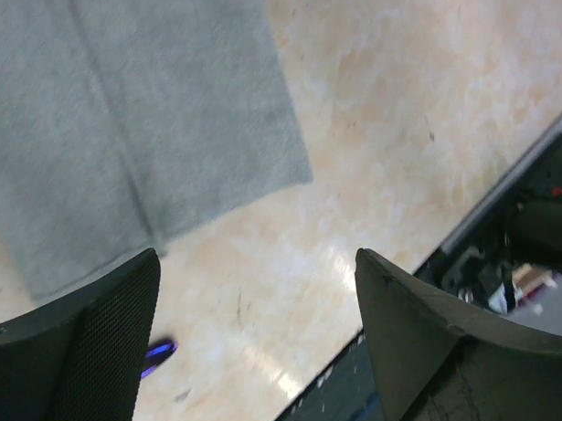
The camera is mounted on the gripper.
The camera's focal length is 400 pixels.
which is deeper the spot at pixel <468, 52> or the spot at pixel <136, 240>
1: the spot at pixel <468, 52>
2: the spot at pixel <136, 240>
1
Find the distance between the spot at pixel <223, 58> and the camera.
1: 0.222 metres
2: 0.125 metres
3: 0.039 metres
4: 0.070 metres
1
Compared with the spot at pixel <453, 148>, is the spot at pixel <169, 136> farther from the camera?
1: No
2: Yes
1
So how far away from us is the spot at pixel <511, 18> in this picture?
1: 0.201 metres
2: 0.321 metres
2
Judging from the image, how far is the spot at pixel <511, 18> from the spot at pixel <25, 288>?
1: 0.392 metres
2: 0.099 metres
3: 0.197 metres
1
